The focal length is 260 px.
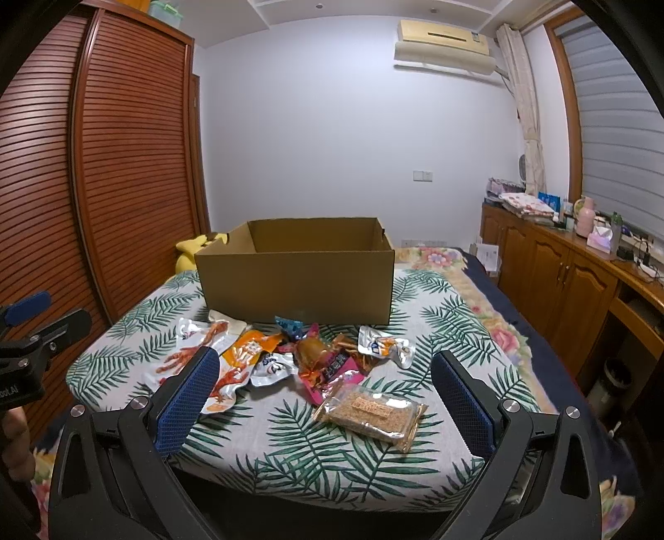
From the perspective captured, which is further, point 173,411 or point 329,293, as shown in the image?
point 329,293

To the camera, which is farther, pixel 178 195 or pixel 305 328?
pixel 178 195

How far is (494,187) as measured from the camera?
1.707 meters

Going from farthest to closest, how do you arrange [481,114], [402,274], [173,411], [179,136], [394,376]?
1. [481,114]
2. [179,136]
3. [402,274]
4. [394,376]
5. [173,411]

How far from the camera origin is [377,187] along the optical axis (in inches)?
79.96

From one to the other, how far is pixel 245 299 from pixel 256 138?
6.652 feet

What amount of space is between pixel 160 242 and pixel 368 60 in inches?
81.59

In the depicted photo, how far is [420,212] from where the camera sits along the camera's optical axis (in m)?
2.070

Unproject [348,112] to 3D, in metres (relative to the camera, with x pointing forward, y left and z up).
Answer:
(1.786, -0.196, 1.336)

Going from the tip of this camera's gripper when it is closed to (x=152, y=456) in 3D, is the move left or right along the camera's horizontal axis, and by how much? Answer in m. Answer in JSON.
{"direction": "left", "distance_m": 0.045}

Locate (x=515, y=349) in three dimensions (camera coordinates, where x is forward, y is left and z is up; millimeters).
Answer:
(622, -607, -235)

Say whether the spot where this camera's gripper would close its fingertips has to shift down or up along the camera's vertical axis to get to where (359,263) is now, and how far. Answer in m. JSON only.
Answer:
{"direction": "up", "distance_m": 0.052}

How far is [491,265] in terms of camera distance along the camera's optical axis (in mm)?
1745

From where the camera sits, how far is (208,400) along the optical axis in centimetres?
24.2

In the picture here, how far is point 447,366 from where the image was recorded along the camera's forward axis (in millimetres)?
92

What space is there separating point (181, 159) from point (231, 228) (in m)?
1.257

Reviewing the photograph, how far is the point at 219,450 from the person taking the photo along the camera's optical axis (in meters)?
0.192

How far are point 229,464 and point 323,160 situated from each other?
2.128 m

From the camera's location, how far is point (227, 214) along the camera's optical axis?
7.387 ft

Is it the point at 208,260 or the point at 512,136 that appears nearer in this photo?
the point at 208,260

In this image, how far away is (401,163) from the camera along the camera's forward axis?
75.50 inches

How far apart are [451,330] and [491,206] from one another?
6.514ft

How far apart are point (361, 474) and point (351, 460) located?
18 mm

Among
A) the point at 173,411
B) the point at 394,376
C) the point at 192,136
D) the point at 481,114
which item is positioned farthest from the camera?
the point at 481,114

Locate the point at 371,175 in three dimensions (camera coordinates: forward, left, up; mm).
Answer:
(1993, -385, 828)

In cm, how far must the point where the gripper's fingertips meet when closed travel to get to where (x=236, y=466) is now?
17.2

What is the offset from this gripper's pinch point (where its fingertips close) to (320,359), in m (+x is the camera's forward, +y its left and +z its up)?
(0.159, 0.007, -0.062)
